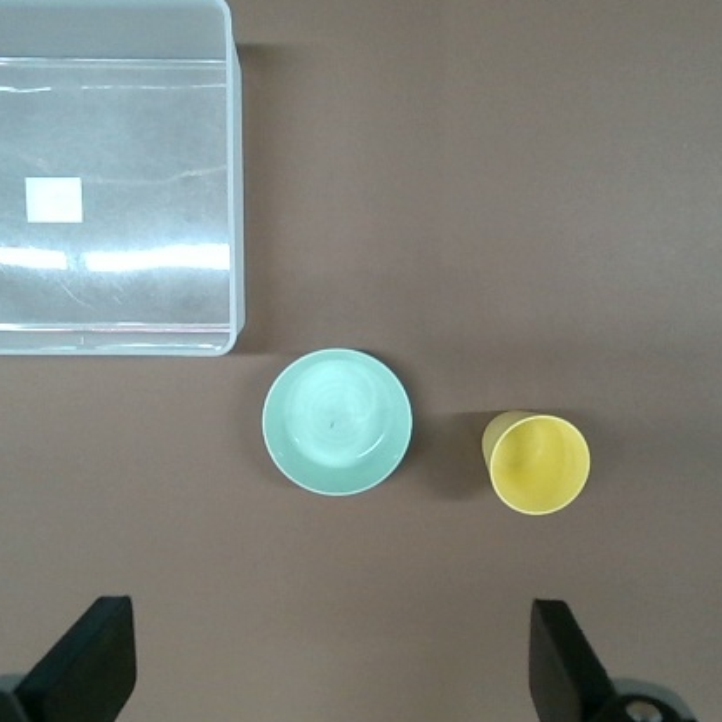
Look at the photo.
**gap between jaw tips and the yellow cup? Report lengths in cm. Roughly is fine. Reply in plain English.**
Measured from the fingertips, the yellow cup is 43 cm away.

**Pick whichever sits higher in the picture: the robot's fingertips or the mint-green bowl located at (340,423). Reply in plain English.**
The mint-green bowl located at (340,423) is higher in the picture.

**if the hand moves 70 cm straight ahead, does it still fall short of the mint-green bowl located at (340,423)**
no

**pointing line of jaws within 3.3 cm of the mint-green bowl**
yes

